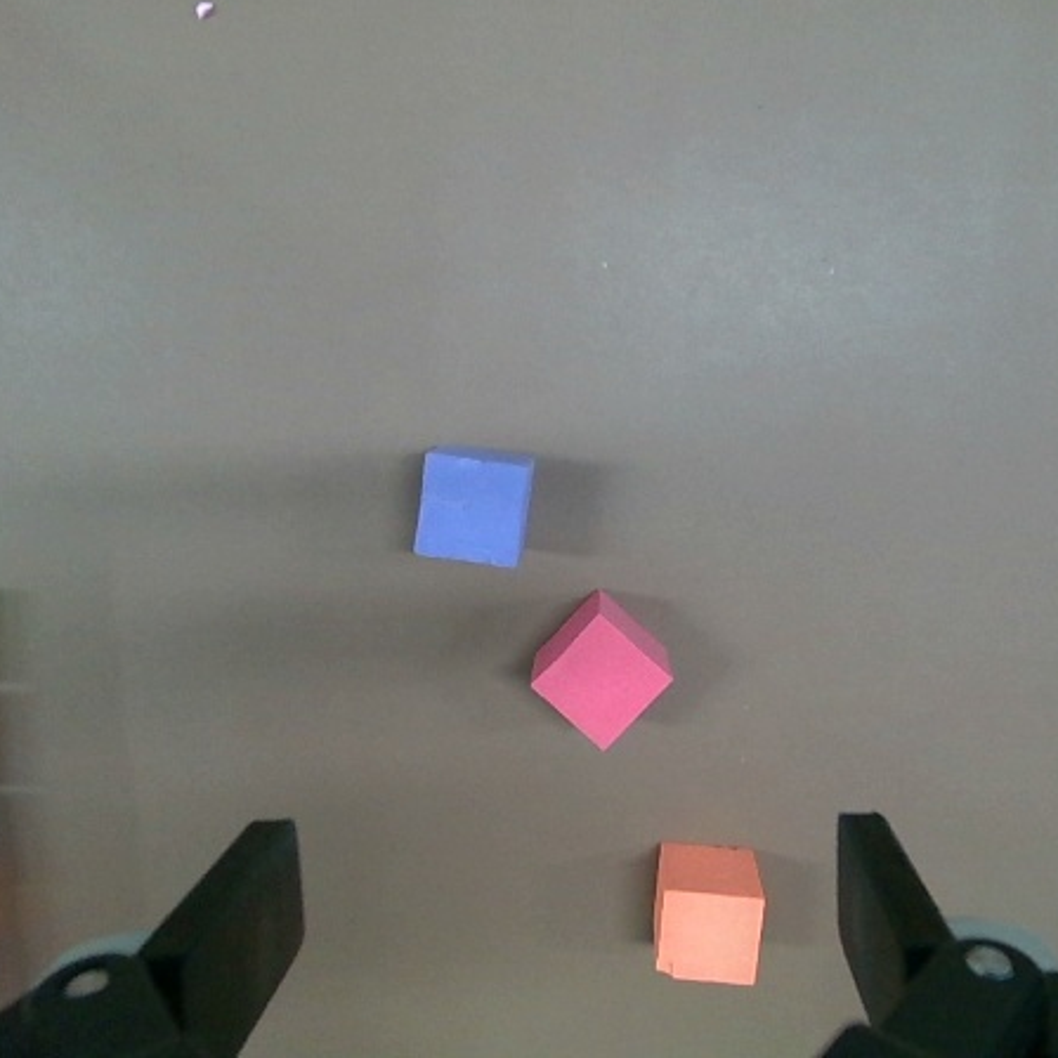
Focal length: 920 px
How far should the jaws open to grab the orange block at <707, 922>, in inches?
About 2.5 in

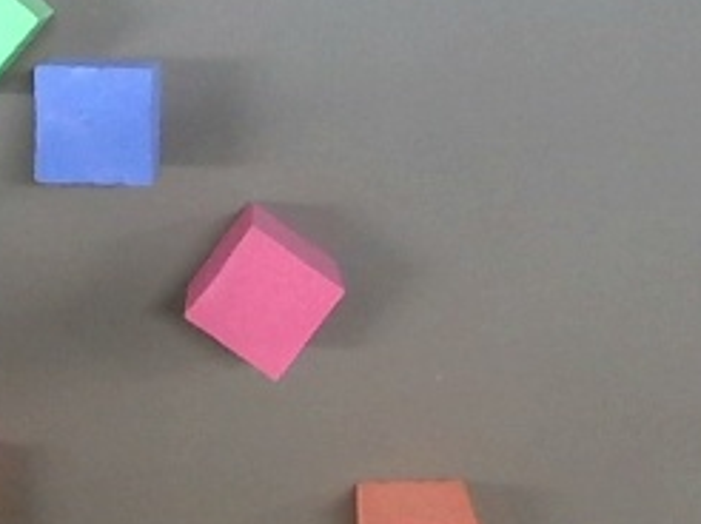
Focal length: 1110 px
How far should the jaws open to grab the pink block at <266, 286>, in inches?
About 2.6 in

